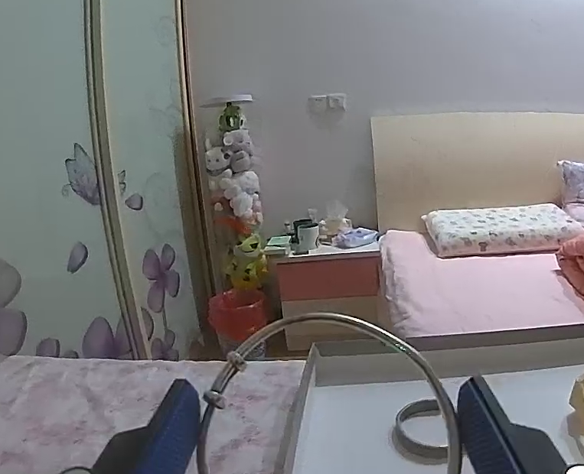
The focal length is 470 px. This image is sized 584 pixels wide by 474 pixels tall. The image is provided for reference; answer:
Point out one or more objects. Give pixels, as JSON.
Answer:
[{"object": "tray", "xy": [511, 409]}, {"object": "wire bangle", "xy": [325, 449]}, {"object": "ring", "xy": [418, 445]}]

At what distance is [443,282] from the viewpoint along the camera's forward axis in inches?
59.24

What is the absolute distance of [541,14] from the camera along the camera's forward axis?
76.64 inches

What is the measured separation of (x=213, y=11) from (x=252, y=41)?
0.27 metres

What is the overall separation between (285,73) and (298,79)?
2.74 inches

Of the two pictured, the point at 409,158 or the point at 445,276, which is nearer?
the point at 445,276

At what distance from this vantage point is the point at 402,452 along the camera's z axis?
11.95 inches

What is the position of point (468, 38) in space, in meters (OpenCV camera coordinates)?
(0.833, -0.983, 2.035)

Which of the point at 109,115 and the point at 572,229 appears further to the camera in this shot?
the point at 572,229

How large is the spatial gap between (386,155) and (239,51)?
0.89 meters

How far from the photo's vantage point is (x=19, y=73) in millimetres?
1052

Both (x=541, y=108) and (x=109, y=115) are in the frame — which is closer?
(x=109, y=115)

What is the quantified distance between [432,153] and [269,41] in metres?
0.95

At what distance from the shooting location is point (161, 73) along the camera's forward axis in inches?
77.68

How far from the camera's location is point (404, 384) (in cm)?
39.7

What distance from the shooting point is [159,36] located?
76.62 inches

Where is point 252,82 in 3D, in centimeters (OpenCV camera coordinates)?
(-20.2, -75.7, 222.3)

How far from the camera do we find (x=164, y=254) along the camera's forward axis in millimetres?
1915
